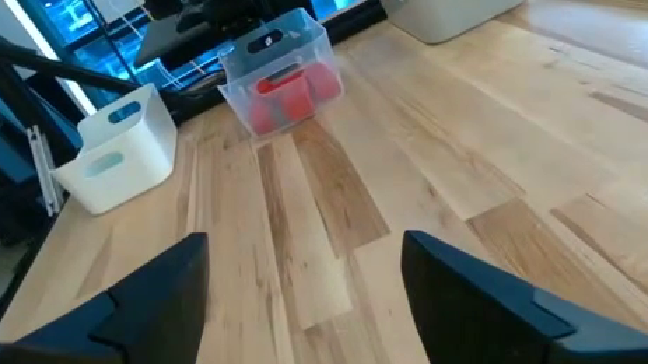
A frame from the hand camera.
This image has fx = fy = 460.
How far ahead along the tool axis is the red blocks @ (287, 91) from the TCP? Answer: about 420mm
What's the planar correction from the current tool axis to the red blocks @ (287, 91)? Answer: 11mm right, 40mm down
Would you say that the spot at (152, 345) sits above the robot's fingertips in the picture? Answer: no
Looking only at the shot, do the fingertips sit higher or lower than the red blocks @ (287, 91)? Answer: lower
